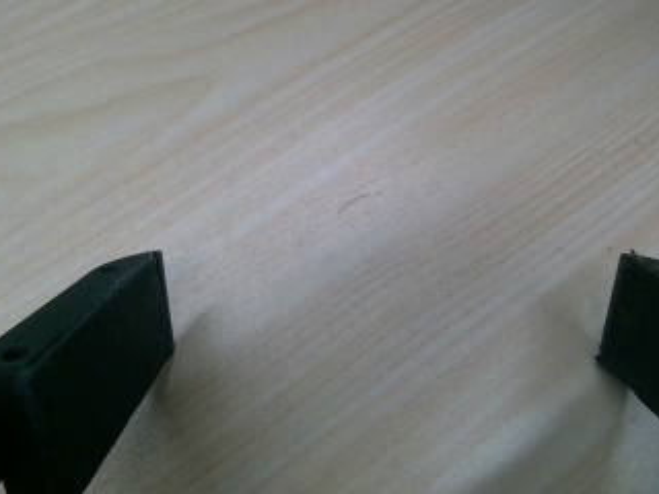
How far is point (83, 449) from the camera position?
2.43 inches

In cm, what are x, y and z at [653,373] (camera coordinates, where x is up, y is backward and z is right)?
(-2.2, -7.3, 5.5)

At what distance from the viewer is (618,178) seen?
0.372ft

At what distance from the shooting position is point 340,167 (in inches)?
4.65

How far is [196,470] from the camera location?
0.089 m

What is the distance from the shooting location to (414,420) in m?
0.091

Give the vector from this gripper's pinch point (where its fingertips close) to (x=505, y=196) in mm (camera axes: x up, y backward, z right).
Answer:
(19, 0, 31)

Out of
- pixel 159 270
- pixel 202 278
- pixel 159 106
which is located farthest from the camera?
pixel 159 106

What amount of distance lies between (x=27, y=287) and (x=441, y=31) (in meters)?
0.136

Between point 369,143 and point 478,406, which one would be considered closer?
point 478,406

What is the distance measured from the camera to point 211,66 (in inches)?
5.34

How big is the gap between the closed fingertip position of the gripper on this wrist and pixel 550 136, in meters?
0.060

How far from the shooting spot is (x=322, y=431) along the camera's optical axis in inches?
3.58

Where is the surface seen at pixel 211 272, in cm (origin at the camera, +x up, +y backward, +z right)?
(-0.6, -10.7, -2.8)

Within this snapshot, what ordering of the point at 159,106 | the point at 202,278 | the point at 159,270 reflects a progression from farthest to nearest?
the point at 159,106 → the point at 202,278 → the point at 159,270

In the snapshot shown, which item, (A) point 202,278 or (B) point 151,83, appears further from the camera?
(B) point 151,83

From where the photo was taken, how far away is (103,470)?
3.53 inches

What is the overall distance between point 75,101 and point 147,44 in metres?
0.029

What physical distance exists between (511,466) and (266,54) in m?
0.127

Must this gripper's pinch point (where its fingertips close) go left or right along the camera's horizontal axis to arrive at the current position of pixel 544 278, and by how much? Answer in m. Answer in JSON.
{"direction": "right", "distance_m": 0.036}

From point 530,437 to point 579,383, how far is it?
0.016m

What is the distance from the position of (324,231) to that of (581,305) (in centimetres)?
6.2

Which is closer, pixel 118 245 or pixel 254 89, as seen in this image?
pixel 118 245

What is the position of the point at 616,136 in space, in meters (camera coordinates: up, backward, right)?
(0.030, -0.119, 0.079)

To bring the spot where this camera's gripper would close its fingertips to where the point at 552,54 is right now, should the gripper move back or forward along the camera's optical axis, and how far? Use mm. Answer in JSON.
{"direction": "forward", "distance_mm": 21}

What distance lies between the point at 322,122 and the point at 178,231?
0.049 m

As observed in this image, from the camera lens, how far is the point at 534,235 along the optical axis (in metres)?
0.108
